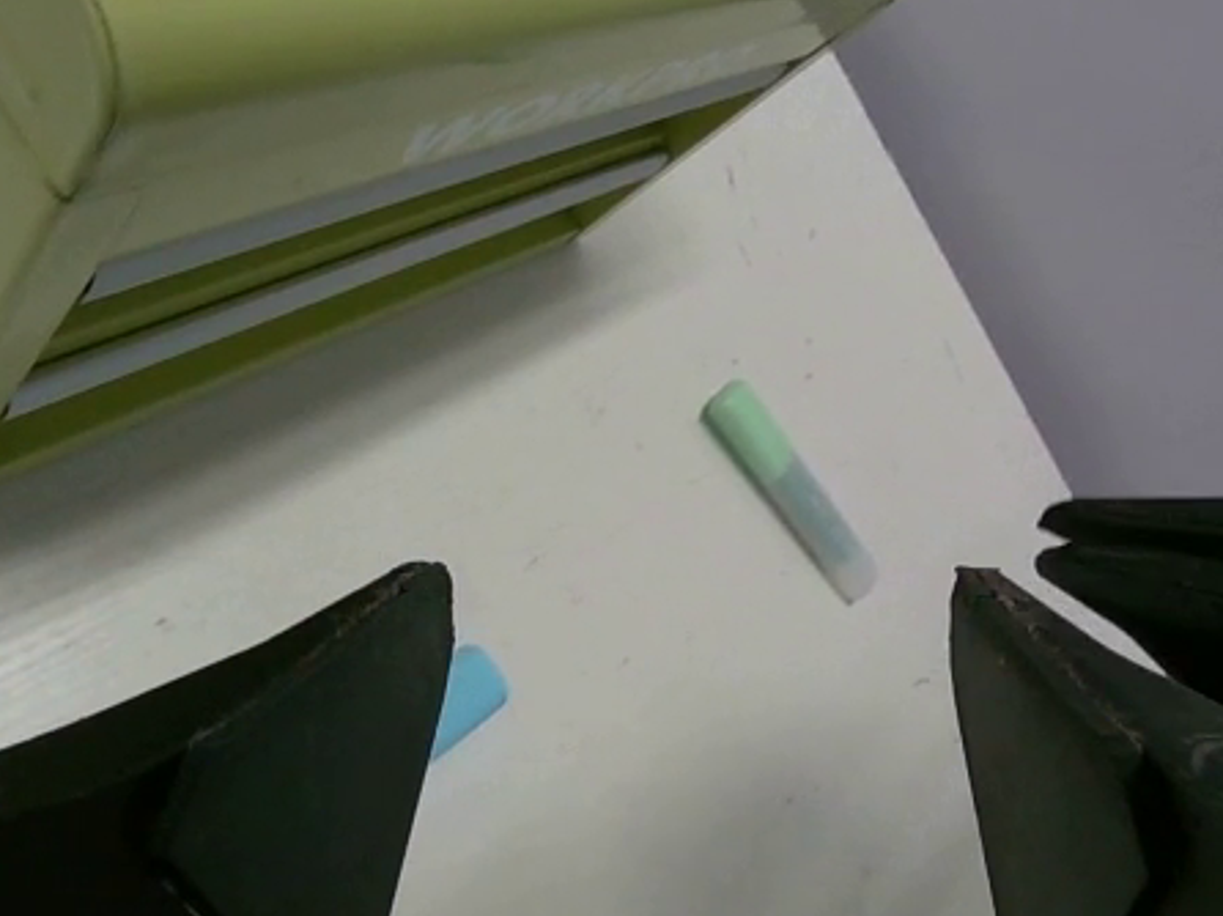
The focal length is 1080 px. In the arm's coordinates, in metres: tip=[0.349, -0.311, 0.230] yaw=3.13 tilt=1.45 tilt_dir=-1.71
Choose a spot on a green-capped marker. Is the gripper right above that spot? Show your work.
Green-capped marker: pixel (739, 418)
Where the gripper would land: (157, 811)
Gap right in the image ≈ 0.191 m
Gap up in the image ≈ 0.194 m
Image right, in the arm's axes = (cos(yaw), sin(yaw)) = (cos(3.13), sin(3.13)) = (-1.000, 0.012)
Image up, in the arm's axes = (-sin(yaw), cos(yaw)) = (-0.012, -1.000)
Move = gap right × image right + gap up × image up = 0.191 × (-1.000, 0.012) + 0.194 × (-0.012, -1.000) = (-0.193, -0.192) m
Goal = tip + move = (0.349, -0.311) + (-0.193, -0.192) = (0.156, -0.503) m
Length of the move = √((-0.193)² + (-0.192)²) = 0.272 m
Lined up (within 0.02 m)? 0.272 ≥ 0.02, so no
